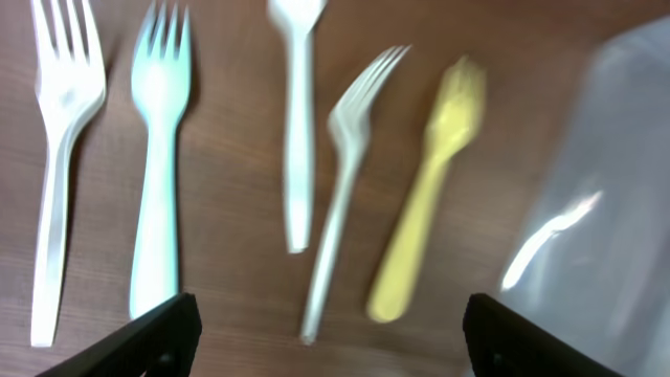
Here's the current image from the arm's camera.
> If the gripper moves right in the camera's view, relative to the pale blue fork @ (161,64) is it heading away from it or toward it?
away from it
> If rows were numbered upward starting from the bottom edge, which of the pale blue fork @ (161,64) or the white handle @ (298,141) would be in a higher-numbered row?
the pale blue fork
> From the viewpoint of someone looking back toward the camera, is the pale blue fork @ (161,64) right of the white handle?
yes
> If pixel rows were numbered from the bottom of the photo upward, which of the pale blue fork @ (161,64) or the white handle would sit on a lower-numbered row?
the white handle
